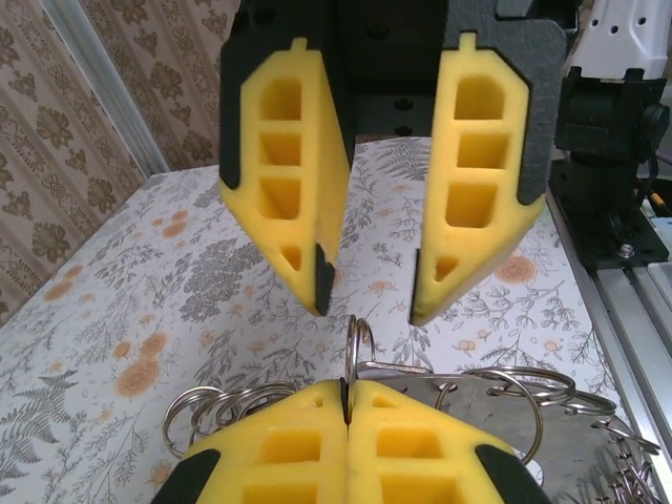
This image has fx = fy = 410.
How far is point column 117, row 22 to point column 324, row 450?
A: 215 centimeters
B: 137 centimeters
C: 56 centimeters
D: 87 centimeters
D
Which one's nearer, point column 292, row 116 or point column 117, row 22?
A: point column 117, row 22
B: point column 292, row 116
B
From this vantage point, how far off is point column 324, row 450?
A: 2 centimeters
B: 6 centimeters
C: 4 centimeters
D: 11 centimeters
B
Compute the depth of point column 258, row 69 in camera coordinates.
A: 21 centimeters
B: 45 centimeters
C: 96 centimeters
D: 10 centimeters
D
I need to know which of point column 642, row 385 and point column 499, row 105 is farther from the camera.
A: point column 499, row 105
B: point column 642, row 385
B
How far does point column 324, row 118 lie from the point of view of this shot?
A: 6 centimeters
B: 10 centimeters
B
